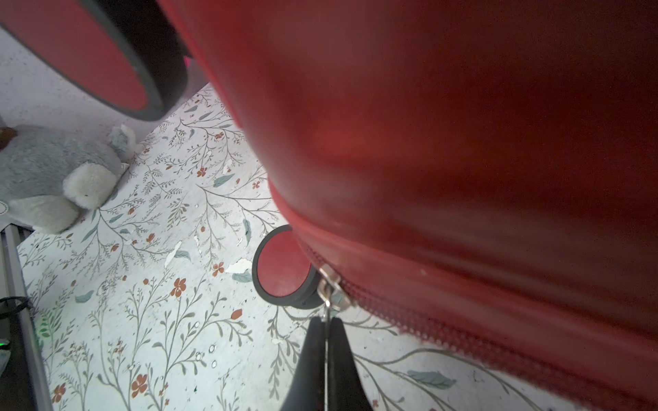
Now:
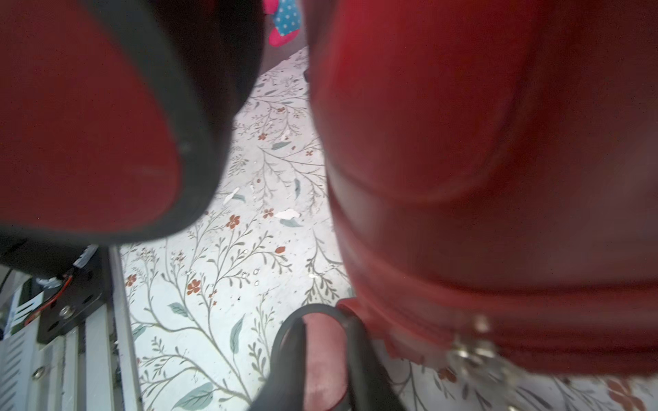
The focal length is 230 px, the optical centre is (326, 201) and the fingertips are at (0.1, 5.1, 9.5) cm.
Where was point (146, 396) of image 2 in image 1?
out of view
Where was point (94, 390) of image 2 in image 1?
out of view
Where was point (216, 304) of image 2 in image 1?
[169, 403]
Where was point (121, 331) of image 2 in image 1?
out of view
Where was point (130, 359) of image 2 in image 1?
out of view
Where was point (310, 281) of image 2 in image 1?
[275, 348]
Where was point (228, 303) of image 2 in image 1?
[183, 398]
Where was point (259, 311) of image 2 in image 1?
[221, 401]
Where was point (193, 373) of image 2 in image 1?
out of view
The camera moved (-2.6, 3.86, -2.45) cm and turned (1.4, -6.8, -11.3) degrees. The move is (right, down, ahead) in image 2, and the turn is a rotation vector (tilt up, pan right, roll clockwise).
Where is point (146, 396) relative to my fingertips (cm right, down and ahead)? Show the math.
In image 1: out of view, so can't triangulate
Depth by eye ≈ 18.8 cm
Right of the camera ≈ -14.7 cm
Down from the camera ≈ 14.9 cm
Offset = (right, down, depth) - fingertips = (-14.7, 14.9, 18.8) - (0.1, 5.1, 9.5) = (-14.8, 9.8, 9.3) cm
Is that point where the fingertips would close? no
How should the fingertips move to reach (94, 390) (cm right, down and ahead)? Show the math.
In image 1: out of view, so can't triangulate
Depth by eye ≈ 20.2 cm
Right of the camera ≈ -20.4 cm
Down from the camera ≈ 15.5 cm
Offset = (right, down, depth) - fingertips = (-20.4, 15.5, 20.2) - (0.1, 5.1, 9.5) = (-20.5, 10.4, 10.7) cm
Is that point where the fingertips would close? no
